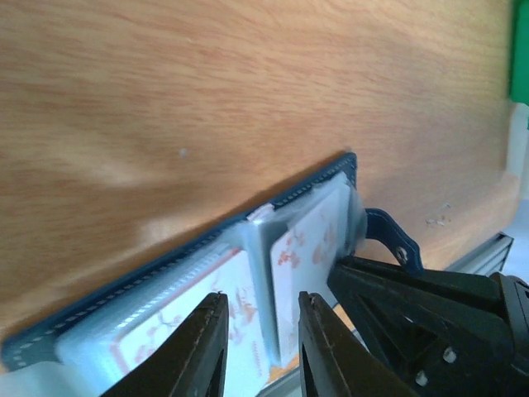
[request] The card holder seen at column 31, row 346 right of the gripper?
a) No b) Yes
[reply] a
